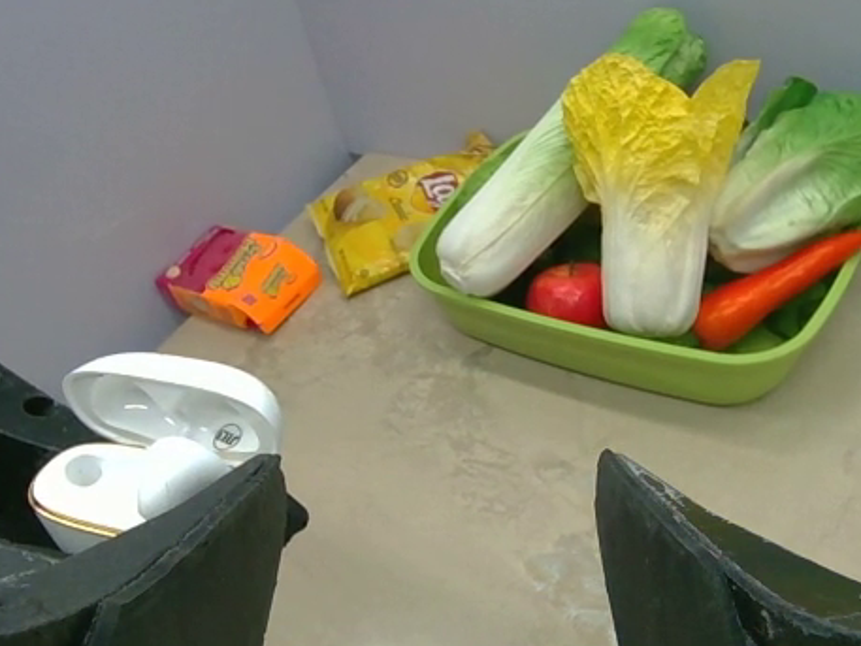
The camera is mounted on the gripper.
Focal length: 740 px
Prompt: how far till the fingertips are even with the lid near x=136, y=398
Give it in cm. Answer in JSON.
Response: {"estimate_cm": 2.0}

Prompt: If the hand keeps moving straight where it points, how far until the fingertips are level with the charging case near x=208, y=411 (cm)? Answer in JSON.
Response: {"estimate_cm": 1.6}

Prompt: tool tip to the white earbud near x=178, y=468, distance please
Give it in cm. Answer in JSON.
Response: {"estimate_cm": 5.2}

